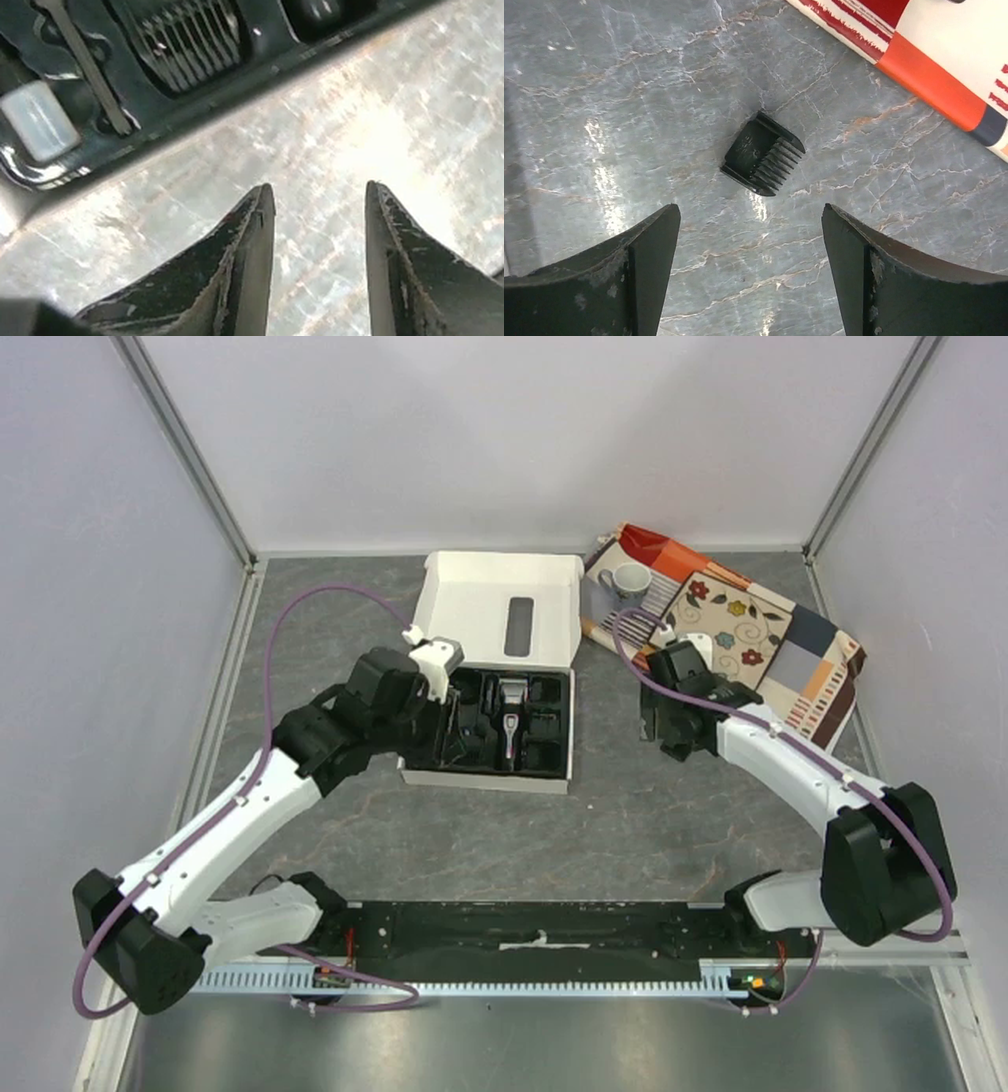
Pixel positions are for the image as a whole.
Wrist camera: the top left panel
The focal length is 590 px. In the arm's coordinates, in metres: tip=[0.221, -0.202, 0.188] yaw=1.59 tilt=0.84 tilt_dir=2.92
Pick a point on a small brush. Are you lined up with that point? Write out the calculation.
Small brush: pixel (79, 43)
Going straight down, the gripper lands at: (238, 133)
Offset right in the picture ≈ -0.073 m
Offset up in the picture ≈ 0.044 m
Picture right, in the arm's axes = (cos(yaw), sin(yaw)) = (cos(1.59), sin(1.59)) = (-0.019, 1.000)
Picture up, in the arm's axes = (-sin(yaw), cos(yaw)) = (-1.000, -0.019)
Move = offset right × picture right + offset up × picture up = -0.073 × (-0.019, 1.000) + 0.044 × (-1.000, -0.019) = (-0.043, -0.074) m
New position = tip + move = (0.221, -0.202) + (-0.043, -0.074) = (0.178, -0.276) m
Length of the move = √((-0.043)² + (-0.074)²) = 0.086 m
Lined up (within 0.02 m)? 0.086 ≥ 0.02, so no
